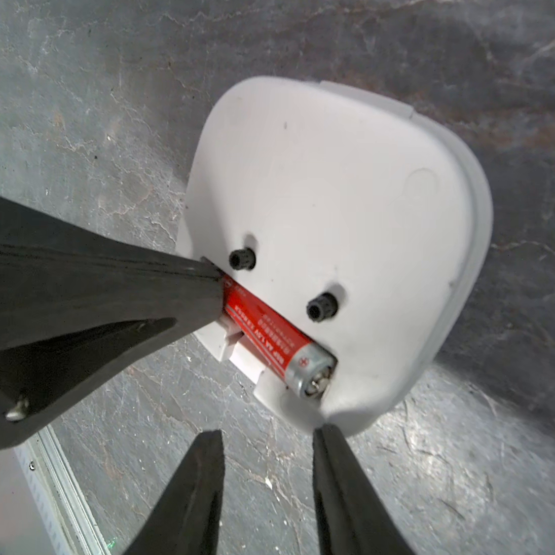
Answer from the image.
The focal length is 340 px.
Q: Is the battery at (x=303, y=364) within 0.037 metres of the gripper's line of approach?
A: Yes.
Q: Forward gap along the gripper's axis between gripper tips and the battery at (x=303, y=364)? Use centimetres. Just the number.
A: 1.1
